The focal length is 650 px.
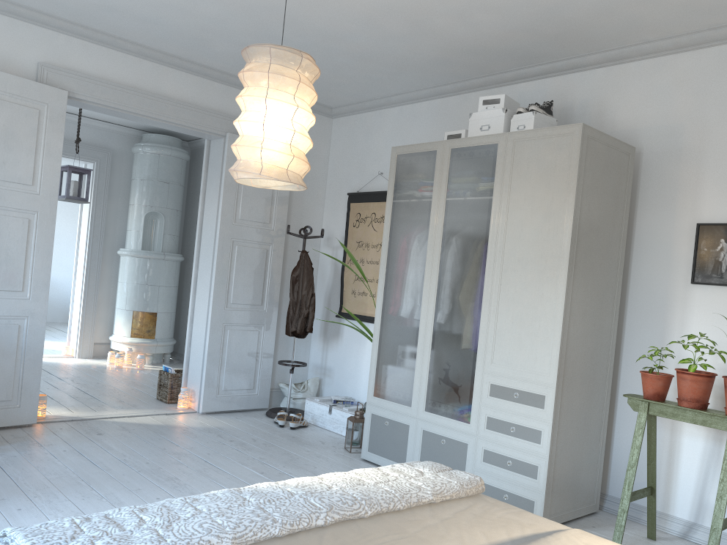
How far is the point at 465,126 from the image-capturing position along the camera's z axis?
16.4ft

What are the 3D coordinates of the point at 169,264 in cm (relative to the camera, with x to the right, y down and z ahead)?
(-231, -10, 774)

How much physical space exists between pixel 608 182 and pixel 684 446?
154 centimetres

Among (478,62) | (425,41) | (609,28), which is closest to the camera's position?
(609,28)

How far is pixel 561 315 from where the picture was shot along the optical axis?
11.3ft

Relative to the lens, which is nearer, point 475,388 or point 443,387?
point 475,388

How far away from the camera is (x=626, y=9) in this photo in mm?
3514

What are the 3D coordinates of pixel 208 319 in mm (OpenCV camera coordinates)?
(-1301, 391, 5438)

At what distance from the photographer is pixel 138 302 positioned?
7.58 metres

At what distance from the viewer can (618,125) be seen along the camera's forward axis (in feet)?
13.4

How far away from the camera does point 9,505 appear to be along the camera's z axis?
306 centimetres

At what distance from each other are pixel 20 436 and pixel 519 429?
126 inches

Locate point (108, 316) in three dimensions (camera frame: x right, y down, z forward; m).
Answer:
(-3.12, 0.53, 7.91)

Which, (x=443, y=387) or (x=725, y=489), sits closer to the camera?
(x=725, y=489)

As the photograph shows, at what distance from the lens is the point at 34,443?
161 inches

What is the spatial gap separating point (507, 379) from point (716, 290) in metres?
1.24

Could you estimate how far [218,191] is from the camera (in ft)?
17.9

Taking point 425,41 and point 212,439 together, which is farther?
point 212,439

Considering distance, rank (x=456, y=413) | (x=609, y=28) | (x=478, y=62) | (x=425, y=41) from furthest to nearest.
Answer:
1. (x=456, y=413)
2. (x=478, y=62)
3. (x=425, y=41)
4. (x=609, y=28)

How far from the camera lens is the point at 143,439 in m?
4.43

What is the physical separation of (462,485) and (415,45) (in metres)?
3.10

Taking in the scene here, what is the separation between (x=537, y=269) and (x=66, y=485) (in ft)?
9.14

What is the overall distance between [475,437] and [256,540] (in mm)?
2409
